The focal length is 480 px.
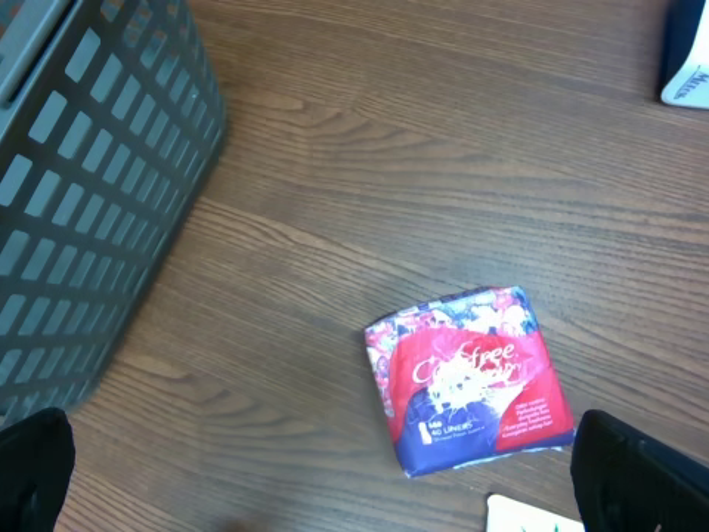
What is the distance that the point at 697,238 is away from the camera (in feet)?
1.396

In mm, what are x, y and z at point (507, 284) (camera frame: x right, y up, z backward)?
(132, -16, -430)

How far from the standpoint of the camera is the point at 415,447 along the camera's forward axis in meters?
0.357

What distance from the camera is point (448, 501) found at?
40.4 cm

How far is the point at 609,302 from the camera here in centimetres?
42.2

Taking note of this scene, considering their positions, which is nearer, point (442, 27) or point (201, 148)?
point (201, 148)

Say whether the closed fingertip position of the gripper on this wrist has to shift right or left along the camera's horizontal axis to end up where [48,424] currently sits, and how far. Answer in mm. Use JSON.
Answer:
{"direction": "left", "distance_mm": 46}

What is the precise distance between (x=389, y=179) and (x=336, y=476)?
0.270 meters

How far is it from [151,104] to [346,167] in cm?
19.8

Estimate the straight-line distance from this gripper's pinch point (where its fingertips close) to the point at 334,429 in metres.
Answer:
0.343

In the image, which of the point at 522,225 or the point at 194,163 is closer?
the point at 194,163

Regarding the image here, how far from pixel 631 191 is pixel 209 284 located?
1.272ft

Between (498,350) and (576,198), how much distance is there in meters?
0.167

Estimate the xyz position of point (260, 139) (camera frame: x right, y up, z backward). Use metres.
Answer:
(-0.093, 0.125, -0.468)

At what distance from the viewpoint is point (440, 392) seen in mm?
360

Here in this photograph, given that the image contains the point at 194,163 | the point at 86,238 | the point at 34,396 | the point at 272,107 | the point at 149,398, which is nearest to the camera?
the point at 86,238

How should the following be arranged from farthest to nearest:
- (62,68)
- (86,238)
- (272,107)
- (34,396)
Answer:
(272,107)
(34,396)
(86,238)
(62,68)

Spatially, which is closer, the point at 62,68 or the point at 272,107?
the point at 62,68

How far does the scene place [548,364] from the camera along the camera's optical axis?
0.369 metres

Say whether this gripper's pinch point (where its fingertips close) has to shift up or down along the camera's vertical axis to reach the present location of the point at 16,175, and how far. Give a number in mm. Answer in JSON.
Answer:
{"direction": "up", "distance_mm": 79}

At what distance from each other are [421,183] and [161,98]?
23.8 cm

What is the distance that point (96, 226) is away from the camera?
30.4 centimetres

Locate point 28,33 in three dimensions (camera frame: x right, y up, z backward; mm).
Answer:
(-134, 96, -186)

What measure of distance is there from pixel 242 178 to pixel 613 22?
1.231 ft

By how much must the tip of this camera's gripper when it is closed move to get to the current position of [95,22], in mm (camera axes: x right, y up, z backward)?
(-120, 155, -133)

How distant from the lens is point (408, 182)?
451mm

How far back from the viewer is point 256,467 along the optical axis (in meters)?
0.419
